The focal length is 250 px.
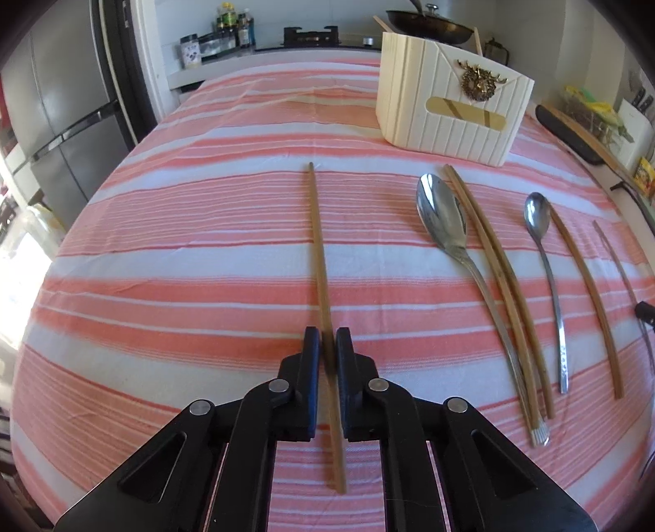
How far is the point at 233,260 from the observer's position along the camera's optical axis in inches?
6.01

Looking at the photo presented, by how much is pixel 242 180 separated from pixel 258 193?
2.6 cm

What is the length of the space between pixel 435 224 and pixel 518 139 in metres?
0.350

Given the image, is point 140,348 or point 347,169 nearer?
point 140,348

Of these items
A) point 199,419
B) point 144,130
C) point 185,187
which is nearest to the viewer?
point 199,419

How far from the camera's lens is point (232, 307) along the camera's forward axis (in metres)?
0.133

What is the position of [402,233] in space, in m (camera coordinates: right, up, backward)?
(0.051, 0.022, -0.167)

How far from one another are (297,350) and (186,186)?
181mm

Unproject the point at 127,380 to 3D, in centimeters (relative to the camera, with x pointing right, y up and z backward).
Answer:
(-11.5, -6.5, -10.2)

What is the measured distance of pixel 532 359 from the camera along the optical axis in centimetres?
11.0

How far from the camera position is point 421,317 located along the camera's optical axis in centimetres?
13.1

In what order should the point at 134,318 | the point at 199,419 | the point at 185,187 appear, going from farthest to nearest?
the point at 185,187 > the point at 134,318 > the point at 199,419

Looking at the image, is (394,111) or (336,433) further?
(394,111)

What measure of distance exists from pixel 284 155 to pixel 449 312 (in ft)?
0.636

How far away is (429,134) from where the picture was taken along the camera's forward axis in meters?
0.220

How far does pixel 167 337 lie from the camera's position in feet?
0.394

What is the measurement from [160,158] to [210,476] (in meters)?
0.317

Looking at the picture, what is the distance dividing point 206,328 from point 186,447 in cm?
8.4

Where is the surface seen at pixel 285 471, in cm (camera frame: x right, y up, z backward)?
(-1.8, -9.0, -8.4)

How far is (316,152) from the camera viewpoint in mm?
226

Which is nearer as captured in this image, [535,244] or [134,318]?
[134,318]

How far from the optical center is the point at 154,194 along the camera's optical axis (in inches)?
7.79

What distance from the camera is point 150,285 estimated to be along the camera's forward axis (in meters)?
0.140
